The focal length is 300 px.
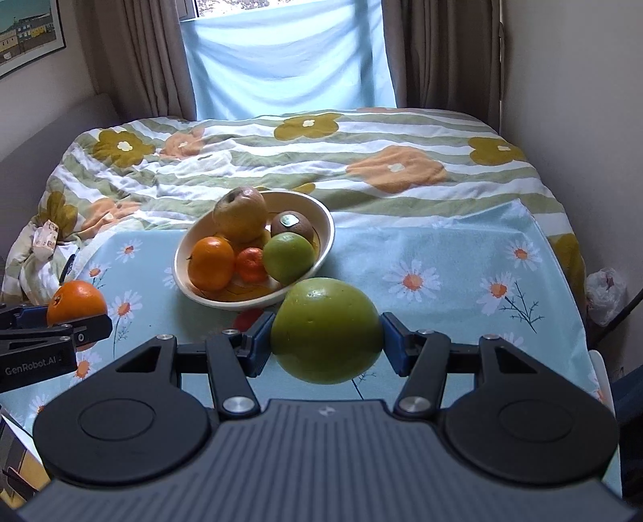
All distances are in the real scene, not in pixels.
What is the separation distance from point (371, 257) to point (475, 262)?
125 mm

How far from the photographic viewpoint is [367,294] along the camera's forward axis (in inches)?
12.29

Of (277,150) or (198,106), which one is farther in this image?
(198,106)

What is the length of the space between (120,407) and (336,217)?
2.216 feet

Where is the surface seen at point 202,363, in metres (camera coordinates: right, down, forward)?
(-0.040, 0.038, 0.087)

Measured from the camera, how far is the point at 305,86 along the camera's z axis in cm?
145.4

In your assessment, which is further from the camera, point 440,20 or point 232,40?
point 232,40

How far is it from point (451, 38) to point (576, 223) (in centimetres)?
97.2

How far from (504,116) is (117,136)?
1847 mm

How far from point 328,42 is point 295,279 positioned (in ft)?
4.83

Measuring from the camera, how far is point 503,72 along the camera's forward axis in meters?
1.04

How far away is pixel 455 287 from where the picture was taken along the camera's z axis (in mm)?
302

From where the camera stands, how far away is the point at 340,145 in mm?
991

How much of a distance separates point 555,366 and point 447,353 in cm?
23.9

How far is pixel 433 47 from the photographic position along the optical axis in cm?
110.0

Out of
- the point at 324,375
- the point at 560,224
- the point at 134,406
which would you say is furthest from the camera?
the point at 560,224

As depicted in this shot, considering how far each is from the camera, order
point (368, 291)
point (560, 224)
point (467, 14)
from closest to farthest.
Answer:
point (368, 291)
point (560, 224)
point (467, 14)

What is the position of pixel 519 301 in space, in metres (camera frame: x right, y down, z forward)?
(0.211, 0.060, 0.273)

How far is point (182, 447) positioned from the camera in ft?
0.13

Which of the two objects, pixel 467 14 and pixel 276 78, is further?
pixel 276 78

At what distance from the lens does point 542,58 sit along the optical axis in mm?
712

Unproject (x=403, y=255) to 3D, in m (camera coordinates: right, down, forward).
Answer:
(0.093, 0.010, 0.347)

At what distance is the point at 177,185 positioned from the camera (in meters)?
0.96
